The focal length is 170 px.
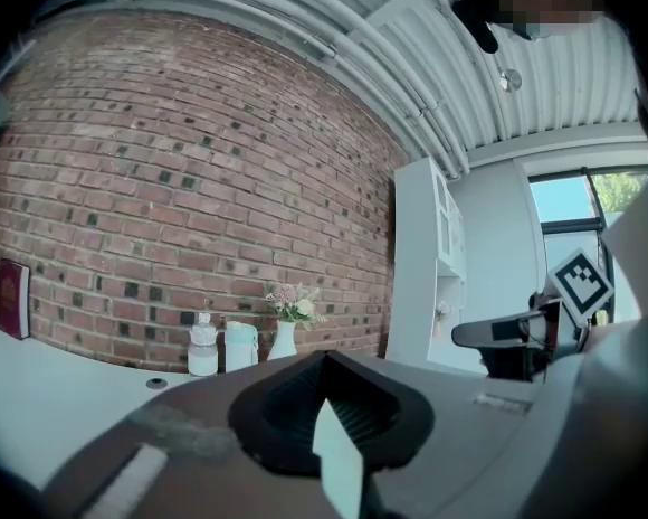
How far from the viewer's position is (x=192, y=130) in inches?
16.10

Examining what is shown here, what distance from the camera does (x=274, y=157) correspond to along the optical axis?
59.7cm

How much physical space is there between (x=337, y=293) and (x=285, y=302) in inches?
13.90

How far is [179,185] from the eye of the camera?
398mm

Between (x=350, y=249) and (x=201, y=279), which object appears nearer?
(x=201, y=279)

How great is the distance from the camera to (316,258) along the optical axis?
2.261 ft

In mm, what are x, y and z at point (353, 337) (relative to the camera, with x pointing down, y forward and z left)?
(391, 791, -150)

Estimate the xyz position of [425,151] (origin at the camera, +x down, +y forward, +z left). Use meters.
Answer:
(-1.082, 1.377, -1.007)

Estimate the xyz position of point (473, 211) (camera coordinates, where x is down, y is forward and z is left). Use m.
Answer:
(-0.537, 1.478, -1.647)

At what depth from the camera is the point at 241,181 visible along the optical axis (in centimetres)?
52.0

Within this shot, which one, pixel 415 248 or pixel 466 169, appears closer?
pixel 415 248

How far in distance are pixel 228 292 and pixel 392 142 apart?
1.61m

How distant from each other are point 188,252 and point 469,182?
2.58 meters

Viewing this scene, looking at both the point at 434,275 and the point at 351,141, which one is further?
the point at 351,141

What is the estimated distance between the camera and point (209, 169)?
45.3 cm

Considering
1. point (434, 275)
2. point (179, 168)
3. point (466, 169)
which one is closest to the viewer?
point (179, 168)

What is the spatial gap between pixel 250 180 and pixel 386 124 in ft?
4.56

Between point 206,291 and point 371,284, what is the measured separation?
30.13 inches

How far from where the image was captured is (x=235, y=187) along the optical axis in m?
0.51

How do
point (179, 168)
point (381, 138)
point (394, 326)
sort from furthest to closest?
point (381, 138) → point (394, 326) → point (179, 168)

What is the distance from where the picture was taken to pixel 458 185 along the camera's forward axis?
164.8cm

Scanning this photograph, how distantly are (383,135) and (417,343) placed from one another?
4.865 feet

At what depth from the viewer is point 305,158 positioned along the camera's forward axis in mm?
686
